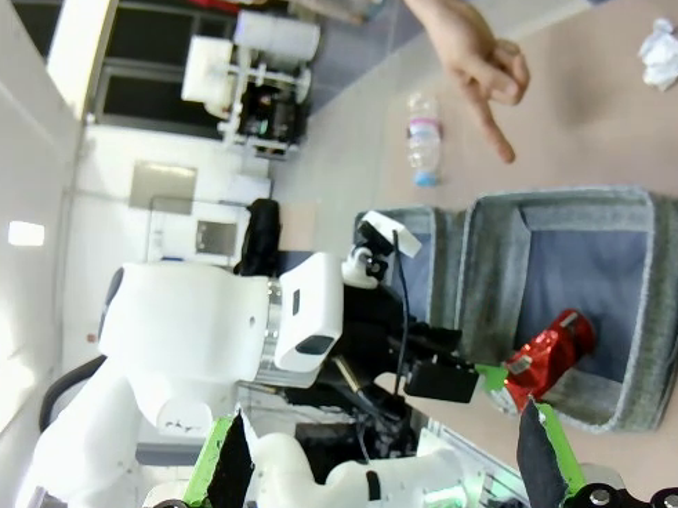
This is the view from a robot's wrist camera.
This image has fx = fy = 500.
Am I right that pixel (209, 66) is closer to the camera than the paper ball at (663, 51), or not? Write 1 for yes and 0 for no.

0

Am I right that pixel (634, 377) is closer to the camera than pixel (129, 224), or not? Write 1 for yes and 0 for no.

1

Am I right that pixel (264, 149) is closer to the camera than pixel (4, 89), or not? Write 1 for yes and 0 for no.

0

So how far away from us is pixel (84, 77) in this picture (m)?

4.34m

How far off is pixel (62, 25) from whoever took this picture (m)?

4.01m

